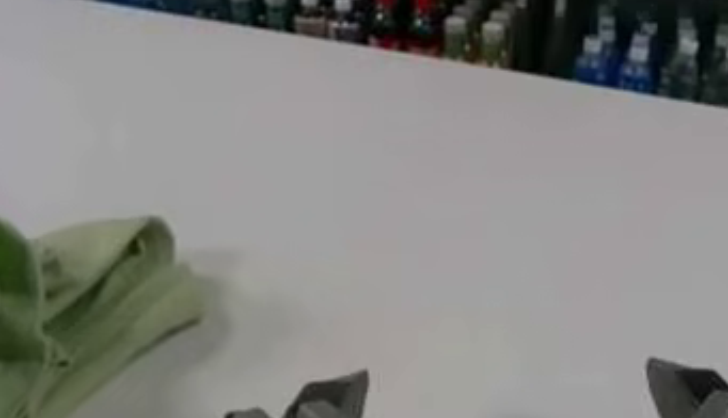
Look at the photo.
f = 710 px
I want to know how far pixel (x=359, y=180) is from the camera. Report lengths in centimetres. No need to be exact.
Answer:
43 cm.
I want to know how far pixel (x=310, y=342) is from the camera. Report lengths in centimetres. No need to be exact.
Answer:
33 cm.
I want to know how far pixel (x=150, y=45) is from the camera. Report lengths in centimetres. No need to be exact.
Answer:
60 cm.
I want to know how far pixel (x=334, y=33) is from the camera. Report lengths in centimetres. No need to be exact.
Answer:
139 cm.
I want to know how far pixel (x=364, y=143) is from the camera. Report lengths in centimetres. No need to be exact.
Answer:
47 cm.
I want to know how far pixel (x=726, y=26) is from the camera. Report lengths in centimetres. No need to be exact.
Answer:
123 cm.
